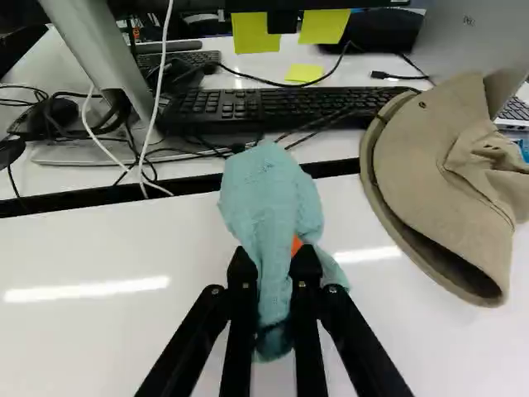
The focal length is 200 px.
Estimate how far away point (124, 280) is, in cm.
18.6
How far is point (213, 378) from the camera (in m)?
0.146
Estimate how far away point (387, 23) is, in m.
0.476
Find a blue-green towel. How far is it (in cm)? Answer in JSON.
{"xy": [269, 204], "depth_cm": 12.2}
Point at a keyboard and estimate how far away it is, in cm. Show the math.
Location: (269, 109)
Edges: (164, 112), (379, 108)
Size in the image = sqrt((379 - 164)^2 + (112 - 108)^2) = 215 px
Actual size: about 32.7 cm
Distance = focal length * actual size / size in the image = 200 * 32.7 / 215 = 30.4 cm
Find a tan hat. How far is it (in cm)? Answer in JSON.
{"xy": [445, 181], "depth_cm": 22.9}
